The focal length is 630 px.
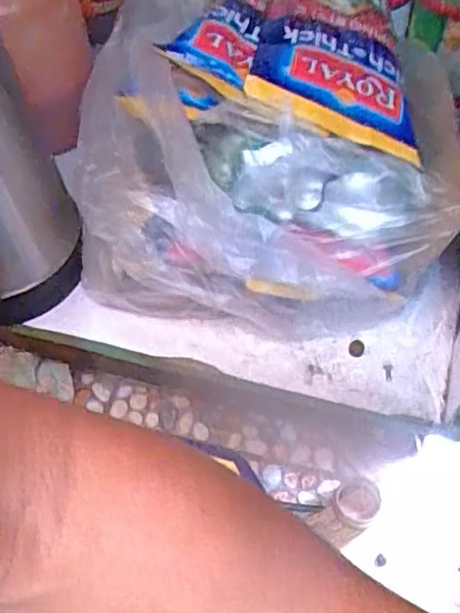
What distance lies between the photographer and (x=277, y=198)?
52.5cm

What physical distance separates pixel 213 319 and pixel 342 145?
181mm

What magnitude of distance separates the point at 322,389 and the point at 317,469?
0.120 meters

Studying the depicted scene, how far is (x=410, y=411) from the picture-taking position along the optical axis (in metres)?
0.522

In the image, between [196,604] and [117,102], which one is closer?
[196,604]

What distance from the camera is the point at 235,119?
1.651ft

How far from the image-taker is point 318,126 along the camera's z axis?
0.500 meters

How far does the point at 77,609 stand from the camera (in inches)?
8.81

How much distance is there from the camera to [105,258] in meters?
0.539

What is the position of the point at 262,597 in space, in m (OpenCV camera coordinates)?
(0.013, 0.110, 0.234)

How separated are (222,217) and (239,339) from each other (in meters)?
0.132

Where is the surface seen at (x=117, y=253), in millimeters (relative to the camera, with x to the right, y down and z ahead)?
(-93, -44, 521)

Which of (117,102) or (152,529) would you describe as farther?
(117,102)

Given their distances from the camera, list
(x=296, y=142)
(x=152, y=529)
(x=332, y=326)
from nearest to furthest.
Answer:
1. (x=152, y=529)
2. (x=296, y=142)
3. (x=332, y=326)

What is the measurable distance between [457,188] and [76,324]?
0.343 metres

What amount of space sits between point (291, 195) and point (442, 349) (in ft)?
0.611

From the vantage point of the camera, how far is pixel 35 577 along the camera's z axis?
218 millimetres

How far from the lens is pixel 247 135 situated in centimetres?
50.3

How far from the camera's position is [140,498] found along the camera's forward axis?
23.0 centimetres

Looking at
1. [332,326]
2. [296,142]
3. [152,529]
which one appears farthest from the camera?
[332,326]

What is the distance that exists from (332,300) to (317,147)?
12.5 centimetres

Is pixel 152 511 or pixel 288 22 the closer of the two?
pixel 152 511

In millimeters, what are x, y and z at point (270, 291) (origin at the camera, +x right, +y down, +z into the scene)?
(33, -12, 526)
